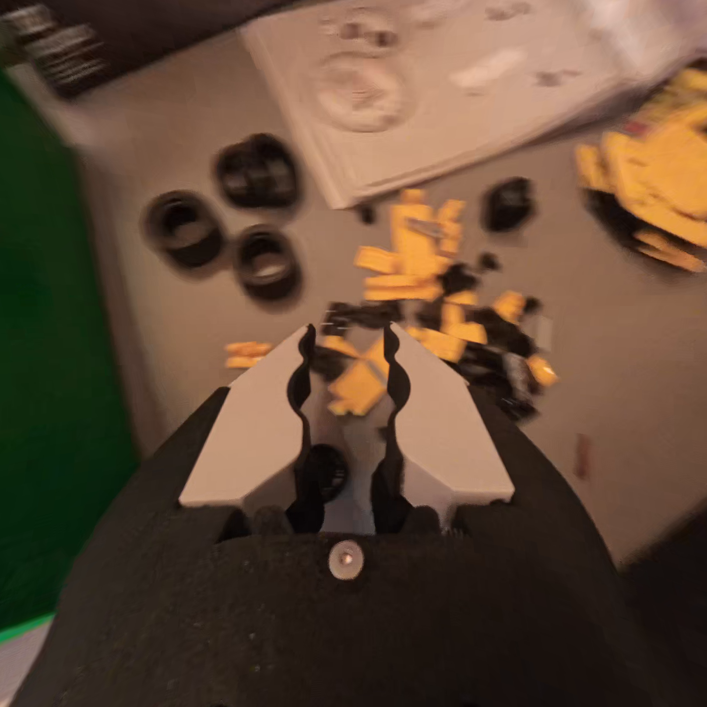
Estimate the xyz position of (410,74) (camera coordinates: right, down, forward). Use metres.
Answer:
(0.047, -0.228, 0.243)

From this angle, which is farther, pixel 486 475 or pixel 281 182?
pixel 281 182

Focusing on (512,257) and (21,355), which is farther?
(512,257)

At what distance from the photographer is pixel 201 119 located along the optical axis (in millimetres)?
225

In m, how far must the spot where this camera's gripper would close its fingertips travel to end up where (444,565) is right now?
0.12

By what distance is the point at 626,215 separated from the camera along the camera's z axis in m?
0.22

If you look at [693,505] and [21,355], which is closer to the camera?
[21,355]

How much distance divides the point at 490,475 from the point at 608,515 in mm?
179

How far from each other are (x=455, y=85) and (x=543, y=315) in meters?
0.20

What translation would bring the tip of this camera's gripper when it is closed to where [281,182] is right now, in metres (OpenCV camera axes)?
(-0.053, -0.111, 0.064)

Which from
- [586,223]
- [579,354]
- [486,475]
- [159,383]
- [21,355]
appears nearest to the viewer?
[486,475]

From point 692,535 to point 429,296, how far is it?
20.4 centimetres

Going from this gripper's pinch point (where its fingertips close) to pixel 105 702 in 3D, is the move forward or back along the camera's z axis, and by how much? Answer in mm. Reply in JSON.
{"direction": "back", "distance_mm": 116}

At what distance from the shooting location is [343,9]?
25.6 cm

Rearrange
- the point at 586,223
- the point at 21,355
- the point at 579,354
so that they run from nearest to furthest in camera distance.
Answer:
the point at 21,355, the point at 579,354, the point at 586,223

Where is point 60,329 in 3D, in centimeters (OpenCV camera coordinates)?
(-13.0, -1.1, 13.2)

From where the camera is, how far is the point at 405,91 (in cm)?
23.9

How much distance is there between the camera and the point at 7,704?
14.0 cm

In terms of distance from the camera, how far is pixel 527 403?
18.4 centimetres

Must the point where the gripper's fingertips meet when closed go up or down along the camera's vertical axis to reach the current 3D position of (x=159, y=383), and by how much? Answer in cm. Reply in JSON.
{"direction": "down", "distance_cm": 3.2}

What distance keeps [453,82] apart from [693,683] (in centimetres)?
40.2

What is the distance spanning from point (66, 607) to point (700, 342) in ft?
1.10

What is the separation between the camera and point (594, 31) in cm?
25.1

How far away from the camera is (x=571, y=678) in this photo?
3.8cm

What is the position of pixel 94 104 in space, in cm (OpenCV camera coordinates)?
(-19.4, -18.6, 22.2)

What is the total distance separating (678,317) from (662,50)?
0.21 meters

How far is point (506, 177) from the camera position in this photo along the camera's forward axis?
0.23 meters
